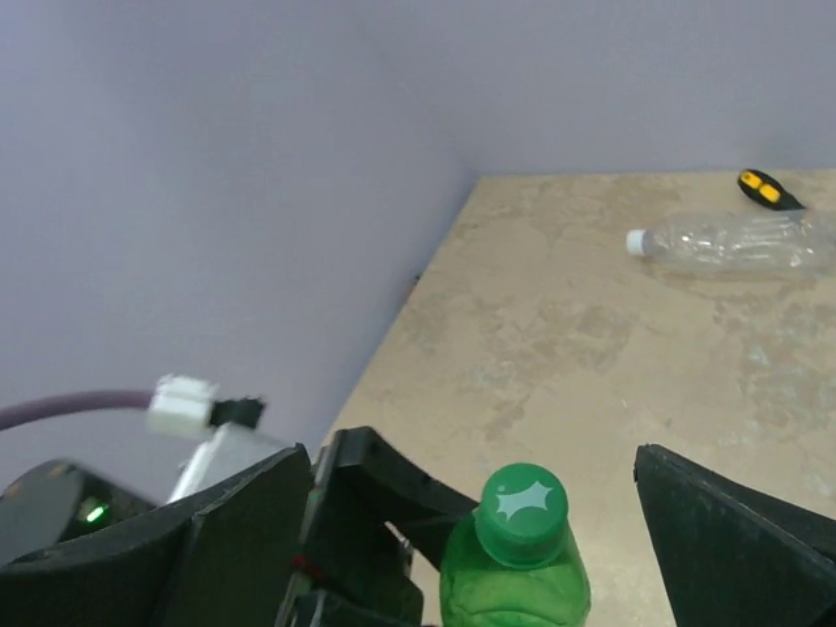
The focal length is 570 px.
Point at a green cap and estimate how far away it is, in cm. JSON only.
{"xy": [521, 510], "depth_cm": 18.4}
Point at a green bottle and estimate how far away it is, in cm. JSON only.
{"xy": [514, 581], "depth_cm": 20.4}
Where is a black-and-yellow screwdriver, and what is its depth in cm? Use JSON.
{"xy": [760, 186], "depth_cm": 62.0}
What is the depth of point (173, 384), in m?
0.197
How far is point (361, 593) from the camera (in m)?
0.233
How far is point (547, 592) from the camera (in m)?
0.205
